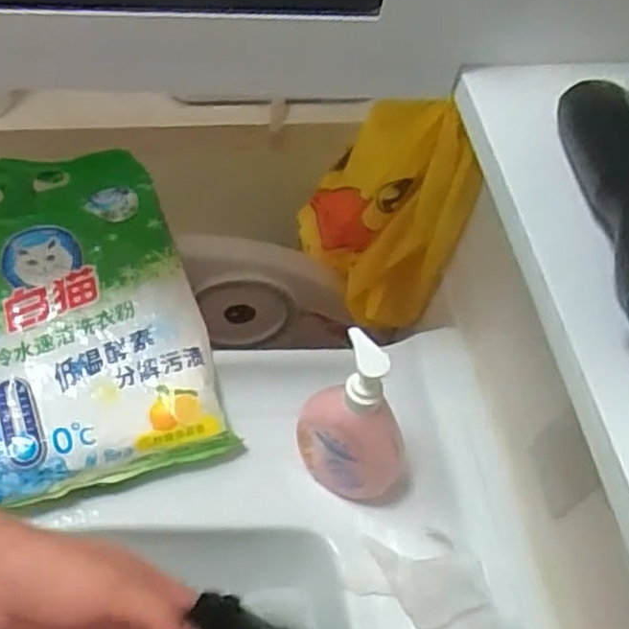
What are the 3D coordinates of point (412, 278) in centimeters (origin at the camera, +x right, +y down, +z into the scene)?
(8.9, -3.5, 77.0)

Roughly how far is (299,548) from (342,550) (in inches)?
1.46

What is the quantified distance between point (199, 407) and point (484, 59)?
35.4cm

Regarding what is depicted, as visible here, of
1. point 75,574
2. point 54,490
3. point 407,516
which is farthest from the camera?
point 407,516

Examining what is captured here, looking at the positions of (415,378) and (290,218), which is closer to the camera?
(415,378)

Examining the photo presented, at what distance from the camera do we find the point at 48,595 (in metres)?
0.354

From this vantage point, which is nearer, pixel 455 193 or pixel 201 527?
pixel 201 527

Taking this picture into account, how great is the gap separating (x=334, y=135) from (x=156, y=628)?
0.650 metres

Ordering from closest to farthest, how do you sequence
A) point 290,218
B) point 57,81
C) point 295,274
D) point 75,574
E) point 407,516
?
point 75,574
point 57,81
point 407,516
point 295,274
point 290,218

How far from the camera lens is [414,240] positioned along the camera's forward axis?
738 mm

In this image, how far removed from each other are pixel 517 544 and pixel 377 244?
0.304 meters

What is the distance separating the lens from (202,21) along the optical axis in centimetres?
38.7

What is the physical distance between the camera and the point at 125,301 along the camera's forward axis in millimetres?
649

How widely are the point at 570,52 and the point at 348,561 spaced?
410 mm

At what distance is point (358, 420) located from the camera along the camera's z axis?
566 millimetres

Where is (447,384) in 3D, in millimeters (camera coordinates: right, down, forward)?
(109, 62, 688)

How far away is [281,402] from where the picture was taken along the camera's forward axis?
0.695 meters

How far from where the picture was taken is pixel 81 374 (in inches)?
24.14

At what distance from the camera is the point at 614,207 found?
354 millimetres

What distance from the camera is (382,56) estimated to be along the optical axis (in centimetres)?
42.2

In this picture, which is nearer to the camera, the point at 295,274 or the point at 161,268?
the point at 161,268

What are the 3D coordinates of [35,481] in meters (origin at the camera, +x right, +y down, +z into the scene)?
(-0.231, 0.140, 0.570)

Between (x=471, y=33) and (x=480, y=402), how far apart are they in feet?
1.099
